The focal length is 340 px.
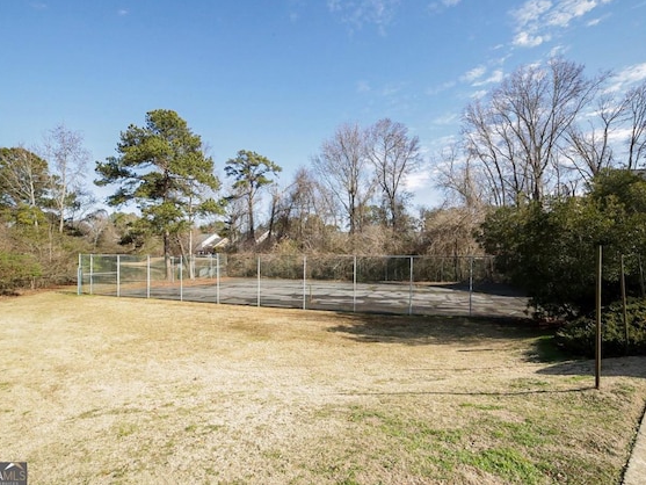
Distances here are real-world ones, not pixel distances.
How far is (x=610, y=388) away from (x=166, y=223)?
2567 cm

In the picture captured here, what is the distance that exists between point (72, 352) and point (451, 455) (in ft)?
26.5

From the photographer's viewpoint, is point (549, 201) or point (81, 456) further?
point (549, 201)

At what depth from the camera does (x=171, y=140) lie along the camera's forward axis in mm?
26049

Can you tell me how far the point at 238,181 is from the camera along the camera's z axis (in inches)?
1463

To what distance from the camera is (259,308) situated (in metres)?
14.4

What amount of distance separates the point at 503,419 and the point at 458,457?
995 millimetres

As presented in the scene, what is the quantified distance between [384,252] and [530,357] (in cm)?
2249

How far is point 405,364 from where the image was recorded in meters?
6.66

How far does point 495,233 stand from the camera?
10.9 meters

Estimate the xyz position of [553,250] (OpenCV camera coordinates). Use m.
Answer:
(5.91, 0.19, 8.73)

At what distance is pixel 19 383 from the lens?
18.4 feet

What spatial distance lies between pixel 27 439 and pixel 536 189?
32303 mm

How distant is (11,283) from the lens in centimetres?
1740

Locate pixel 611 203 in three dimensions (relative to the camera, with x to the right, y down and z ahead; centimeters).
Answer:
(680, -91, 801)

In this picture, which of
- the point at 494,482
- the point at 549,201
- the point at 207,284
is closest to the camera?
the point at 494,482

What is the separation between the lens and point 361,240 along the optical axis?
30.8 m

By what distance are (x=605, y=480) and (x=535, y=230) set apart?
845cm

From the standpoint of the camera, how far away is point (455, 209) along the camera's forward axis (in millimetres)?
27304

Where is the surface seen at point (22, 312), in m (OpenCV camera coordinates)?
(-11.04, 2.58, 12.73)

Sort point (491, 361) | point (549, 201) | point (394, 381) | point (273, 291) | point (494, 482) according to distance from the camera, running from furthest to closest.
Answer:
point (273, 291)
point (549, 201)
point (491, 361)
point (394, 381)
point (494, 482)

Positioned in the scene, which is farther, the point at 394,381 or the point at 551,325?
the point at 551,325

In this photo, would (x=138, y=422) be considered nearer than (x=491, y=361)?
Yes
